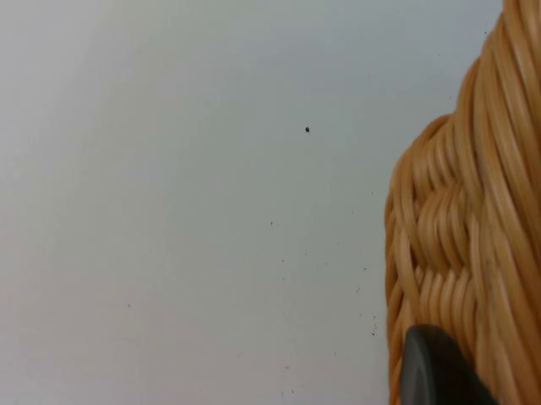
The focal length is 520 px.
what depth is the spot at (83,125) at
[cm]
Approx. 21.7 cm.
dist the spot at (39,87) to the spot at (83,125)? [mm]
Approx. 22 mm.
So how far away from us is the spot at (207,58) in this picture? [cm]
Approx. 24.9 cm.
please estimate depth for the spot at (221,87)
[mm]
Approx. 249 mm.
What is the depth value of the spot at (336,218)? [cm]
Approx. 25.7 cm.
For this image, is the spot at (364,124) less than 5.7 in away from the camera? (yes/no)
No.
